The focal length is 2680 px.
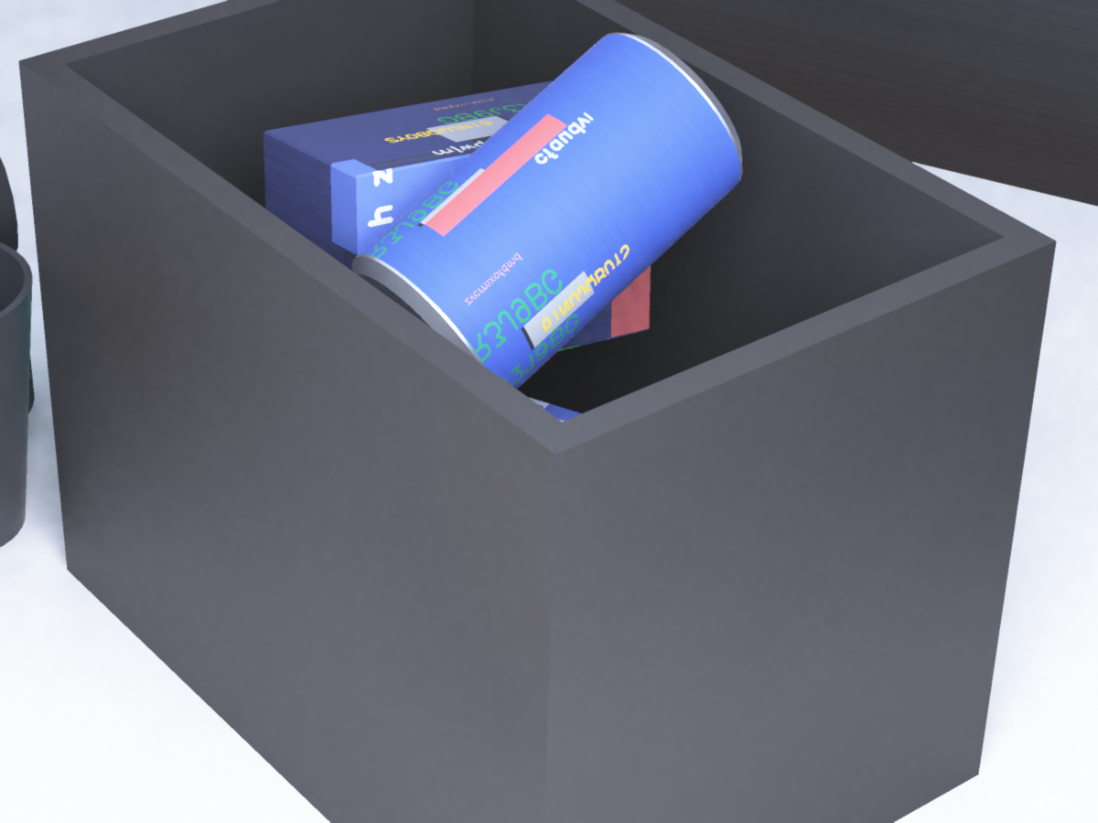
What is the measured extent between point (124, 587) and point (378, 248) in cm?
22.8

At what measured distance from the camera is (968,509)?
87.8cm

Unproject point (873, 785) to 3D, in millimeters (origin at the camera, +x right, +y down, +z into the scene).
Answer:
(111, 128, 919)

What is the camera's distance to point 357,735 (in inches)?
35.14

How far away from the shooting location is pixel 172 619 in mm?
984

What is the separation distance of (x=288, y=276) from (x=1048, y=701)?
35.0 cm

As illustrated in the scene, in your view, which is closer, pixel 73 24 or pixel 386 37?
pixel 386 37

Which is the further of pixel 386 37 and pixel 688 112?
pixel 386 37

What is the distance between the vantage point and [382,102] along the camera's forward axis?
1.028m

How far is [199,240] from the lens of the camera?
0.865 meters

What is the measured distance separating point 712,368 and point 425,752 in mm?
170

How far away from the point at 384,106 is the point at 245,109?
0.212 feet

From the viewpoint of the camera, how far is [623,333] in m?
0.957

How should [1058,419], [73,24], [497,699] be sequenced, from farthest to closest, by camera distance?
[73,24], [1058,419], [497,699]

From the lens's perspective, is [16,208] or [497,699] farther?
[16,208]

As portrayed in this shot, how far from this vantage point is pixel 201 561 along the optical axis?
94.6cm

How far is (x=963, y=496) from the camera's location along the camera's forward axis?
0.873 m

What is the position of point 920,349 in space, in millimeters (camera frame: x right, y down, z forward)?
(114, -19, 821)

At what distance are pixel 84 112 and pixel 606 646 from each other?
0.267 meters

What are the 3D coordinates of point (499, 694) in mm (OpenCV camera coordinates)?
(-15, 85, 806)

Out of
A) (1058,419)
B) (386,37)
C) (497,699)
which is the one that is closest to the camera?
(497,699)

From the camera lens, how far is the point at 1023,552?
107.5cm

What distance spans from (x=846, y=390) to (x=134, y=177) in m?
0.251
